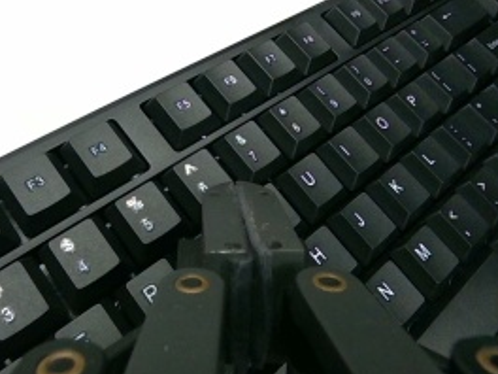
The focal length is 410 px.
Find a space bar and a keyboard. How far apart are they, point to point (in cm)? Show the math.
Space bar: at (476, 314), depth ≈ 11.6 cm
Keyboard: at (383, 108), depth ≈ 14.1 cm
Offset in the image plane ≈ 6.6 cm
Depth offset = 14.1 - 11.6 = 2.5 cm
Distance = √(offset in the image plane² + depth offset²) = √(6.6² + 2.5²) = 7.1 cm
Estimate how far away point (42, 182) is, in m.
0.104
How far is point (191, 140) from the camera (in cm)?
12.3
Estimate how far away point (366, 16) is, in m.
0.159
